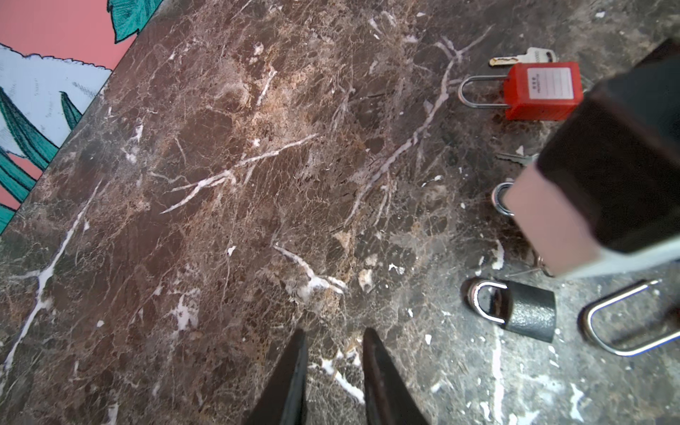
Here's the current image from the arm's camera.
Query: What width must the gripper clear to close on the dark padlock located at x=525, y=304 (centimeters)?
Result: 3.1cm
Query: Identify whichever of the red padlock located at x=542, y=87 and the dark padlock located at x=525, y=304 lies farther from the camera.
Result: the red padlock
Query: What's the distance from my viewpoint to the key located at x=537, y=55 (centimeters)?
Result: 21.5cm
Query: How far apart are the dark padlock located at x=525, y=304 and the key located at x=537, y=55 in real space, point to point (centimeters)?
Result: 20.5cm
